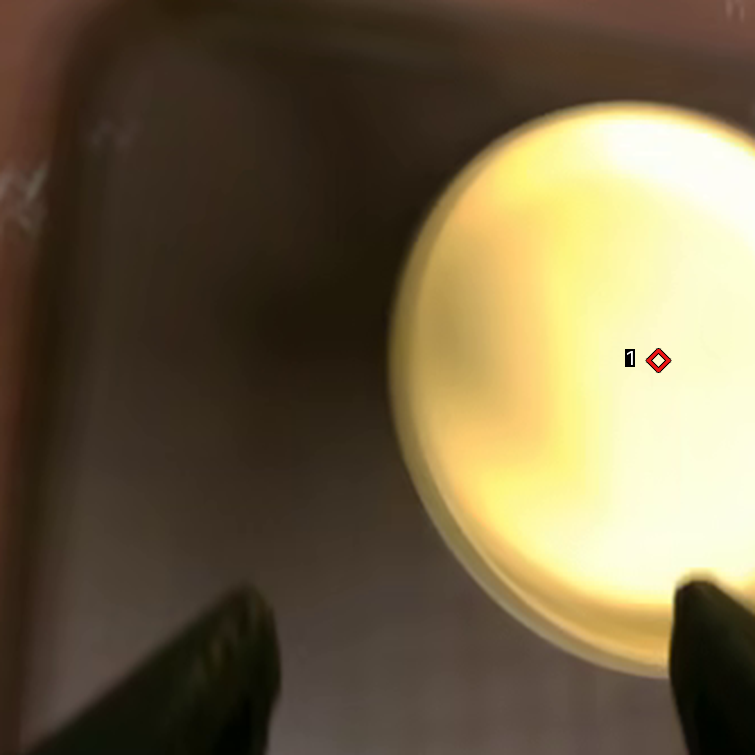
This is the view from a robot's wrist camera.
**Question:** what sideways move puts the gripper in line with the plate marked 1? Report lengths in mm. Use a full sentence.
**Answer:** The left/right displacement of the plate marked 1 relative to the tool tip is 70 mm to the right.

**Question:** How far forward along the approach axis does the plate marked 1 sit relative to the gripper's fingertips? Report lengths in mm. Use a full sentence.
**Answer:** In the gripper's forward direction, the gap from the tips to the plate marked 1 measures 161 mm.

